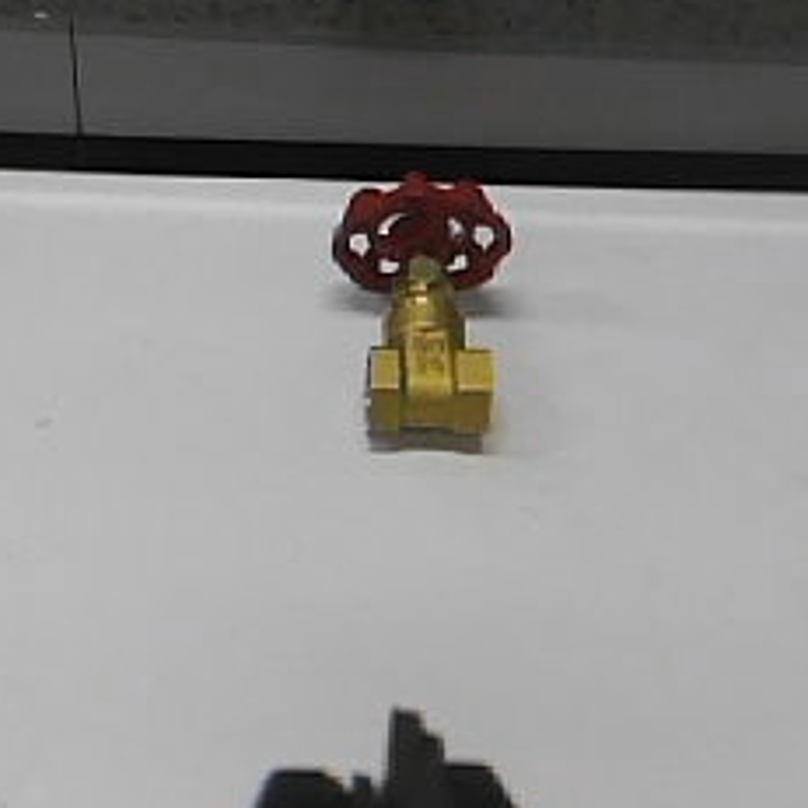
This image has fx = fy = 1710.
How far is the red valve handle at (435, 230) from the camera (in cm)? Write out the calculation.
True span ~ 5.1 cm
Endpoints: (333, 235), (507, 227)
Span in pixels = sqrt((507 - 333)**2 + (235 - 227)**2) = 174 px
Depth = focal length * true span / span in pixels = 1710 * 5.1 / 174 = 50.1 cm
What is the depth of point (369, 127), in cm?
56.0
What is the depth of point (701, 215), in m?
0.559
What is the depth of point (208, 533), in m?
0.452
